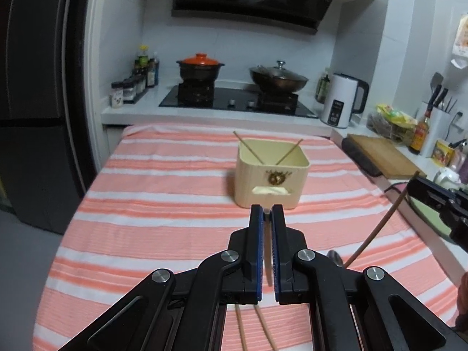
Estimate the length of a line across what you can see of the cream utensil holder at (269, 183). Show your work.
True size ≈ 14.9 cm
Opposite edges: (235, 172), (306, 176)
Apparent size = √((306 − 235)² + (176 − 172)²) = 71 px
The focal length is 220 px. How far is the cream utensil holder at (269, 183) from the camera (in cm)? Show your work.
Distance = focal length × true size ÷ apparent size = 220 × 14.9 ÷ 71 = 46.2 cm
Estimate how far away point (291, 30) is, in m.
1.172
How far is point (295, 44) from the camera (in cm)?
121.9
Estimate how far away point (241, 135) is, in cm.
79.2
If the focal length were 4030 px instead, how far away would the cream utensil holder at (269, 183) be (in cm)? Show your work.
Distance = focal length × true size ÷ apparent size = 4030 × 14.9 ÷ 71 = 845.7 cm
